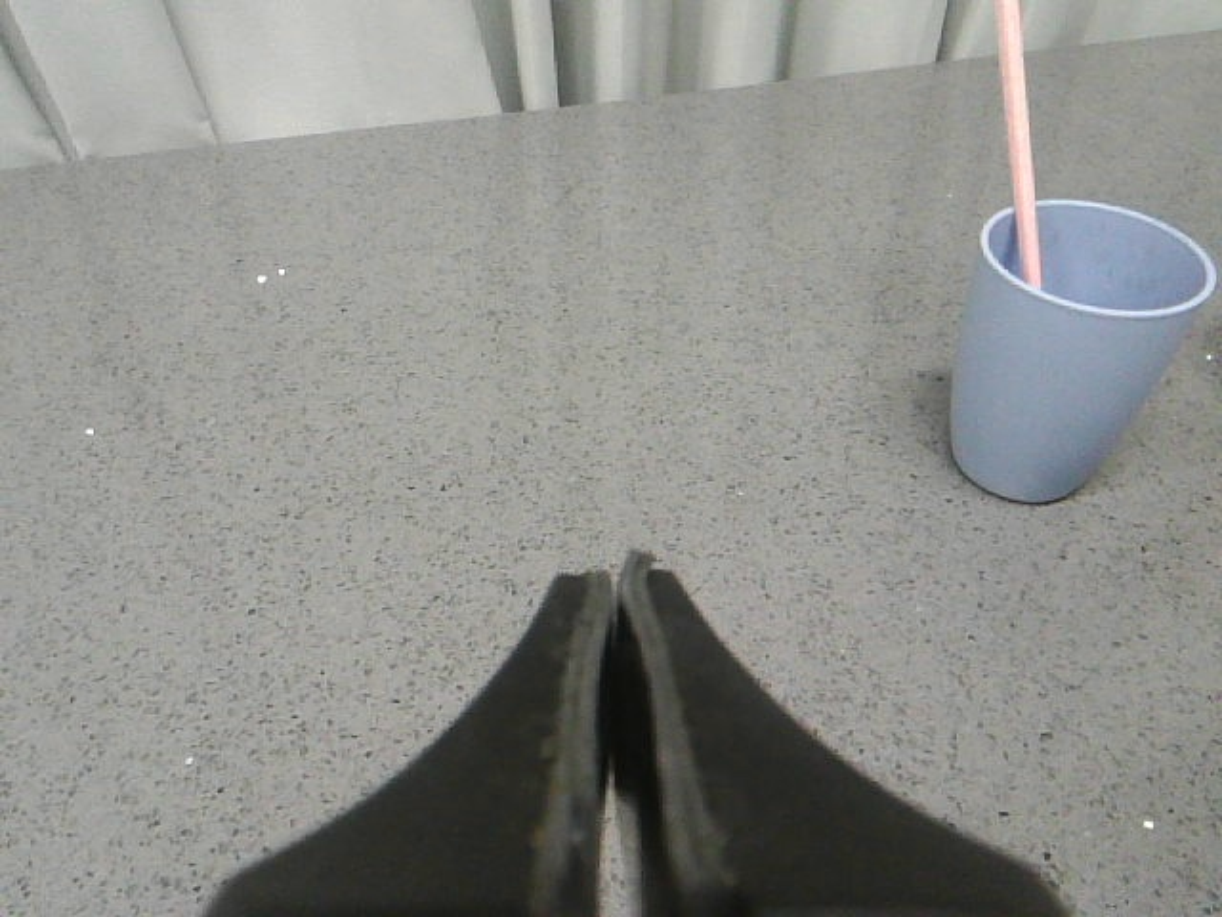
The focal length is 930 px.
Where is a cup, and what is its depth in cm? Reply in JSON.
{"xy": [1058, 363], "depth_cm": 32.8}
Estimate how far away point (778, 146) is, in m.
0.637
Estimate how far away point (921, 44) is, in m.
0.739
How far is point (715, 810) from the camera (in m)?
0.064
